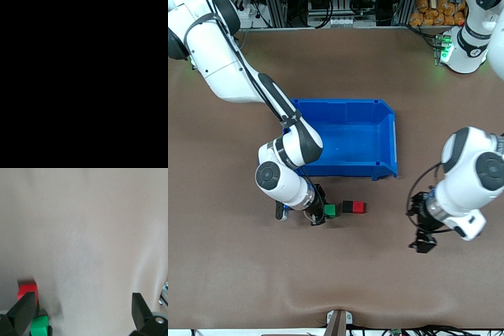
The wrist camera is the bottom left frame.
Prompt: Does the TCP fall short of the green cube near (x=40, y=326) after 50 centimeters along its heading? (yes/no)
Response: No

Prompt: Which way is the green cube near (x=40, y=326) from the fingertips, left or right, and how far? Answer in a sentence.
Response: For the fingers to line up with the green cube near (x=40, y=326), the hand should shift 4.8 inches to the left.

